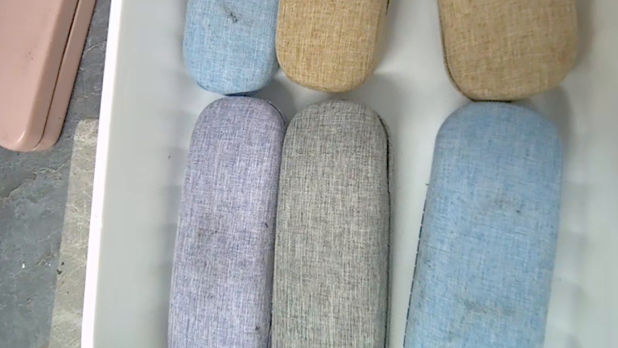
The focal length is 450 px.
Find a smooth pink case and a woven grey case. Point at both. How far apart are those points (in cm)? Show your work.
Smooth pink case: pixel (44, 1), depth ≈ 31.8 cm
Woven grey case: pixel (332, 206), depth ≈ 22.6 cm
Offset in the image plane ≈ 23.2 cm
Depth offset = 31.8 - 22.6 = 9.2 cm
Total distance = sqrt(offset in the image plane^2 + depth offset^2) = sqrt(23.2^2 + 9.2^2) = 25.0 cm
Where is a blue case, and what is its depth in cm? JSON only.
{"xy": [229, 40], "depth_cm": 26.0}
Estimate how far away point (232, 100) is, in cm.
26.1
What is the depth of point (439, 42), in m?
0.252
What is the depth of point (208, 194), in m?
0.250
